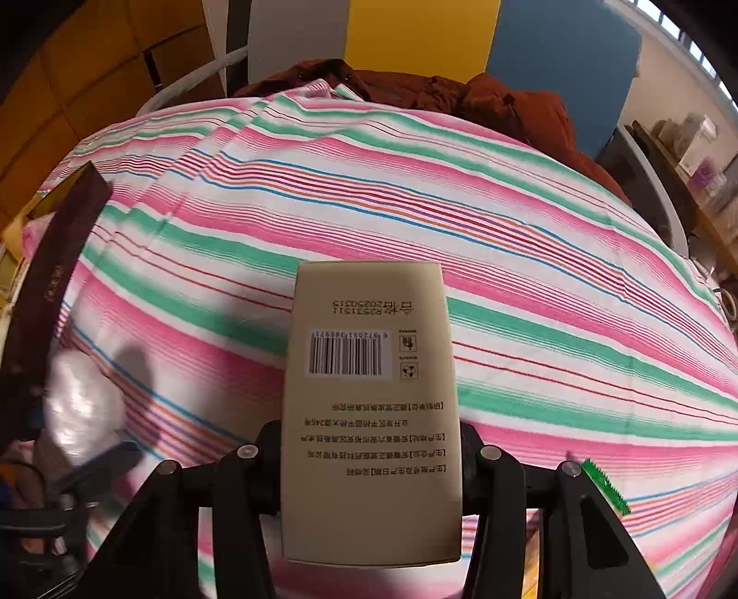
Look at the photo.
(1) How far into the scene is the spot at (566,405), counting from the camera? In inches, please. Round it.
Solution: 5
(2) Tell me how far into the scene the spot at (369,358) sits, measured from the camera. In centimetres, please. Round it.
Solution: 8
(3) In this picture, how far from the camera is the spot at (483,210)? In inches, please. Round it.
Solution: 7
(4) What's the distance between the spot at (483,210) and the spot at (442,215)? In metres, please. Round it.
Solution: 0.03
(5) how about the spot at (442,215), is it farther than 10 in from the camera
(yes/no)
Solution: No.
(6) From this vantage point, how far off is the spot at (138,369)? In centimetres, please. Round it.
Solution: 13
